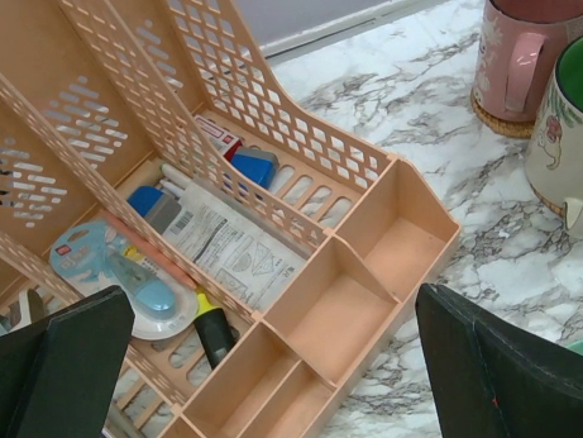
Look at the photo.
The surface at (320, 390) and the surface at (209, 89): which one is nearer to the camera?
The surface at (320, 390)
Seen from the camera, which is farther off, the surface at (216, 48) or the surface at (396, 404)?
The surface at (216, 48)
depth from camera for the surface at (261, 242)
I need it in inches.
Approximately 17.6 inches
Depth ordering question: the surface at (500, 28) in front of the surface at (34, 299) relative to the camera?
Yes
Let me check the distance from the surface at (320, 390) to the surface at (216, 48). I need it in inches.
Approximately 12.0 inches
